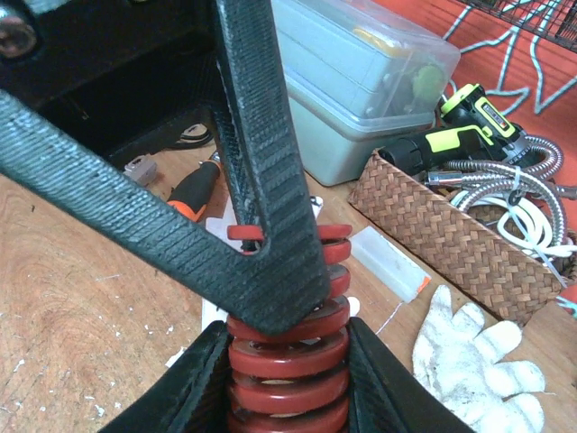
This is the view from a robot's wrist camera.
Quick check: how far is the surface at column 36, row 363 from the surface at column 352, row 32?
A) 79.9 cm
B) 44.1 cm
B

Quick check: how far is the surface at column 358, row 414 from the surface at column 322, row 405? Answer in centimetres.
1.1 cm

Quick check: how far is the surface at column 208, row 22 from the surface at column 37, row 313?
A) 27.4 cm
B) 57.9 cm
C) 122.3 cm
A

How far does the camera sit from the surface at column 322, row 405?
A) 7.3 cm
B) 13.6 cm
A

